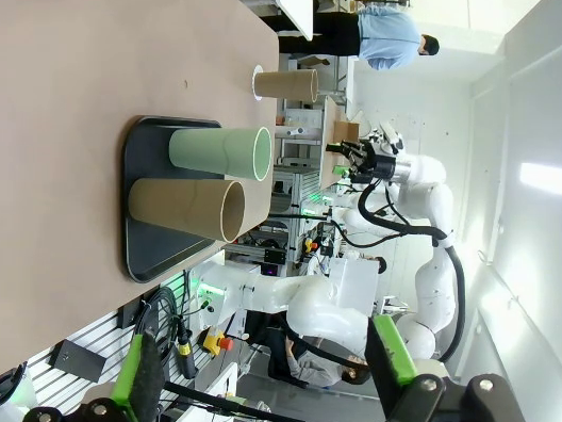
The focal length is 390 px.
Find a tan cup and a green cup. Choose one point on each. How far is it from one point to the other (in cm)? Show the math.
Tan cup: pixel (200, 208), depth ≈ 50.1 cm
Green cup: pixel (238, 152), depth ≈ 58.1 cm
Offset across the image ≈ 10.0 cm
Depth offset = 58.1 − 50.1 = 8.0 cm
Total distance = √(offset across the image² + depth offset²) = √(10.0² + 8.0²) = 12.8 cm
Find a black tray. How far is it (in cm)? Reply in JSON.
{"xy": [153, 248], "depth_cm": 64.0}
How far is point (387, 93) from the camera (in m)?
4.57
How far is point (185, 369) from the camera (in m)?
1.09
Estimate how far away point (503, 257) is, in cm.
339.4
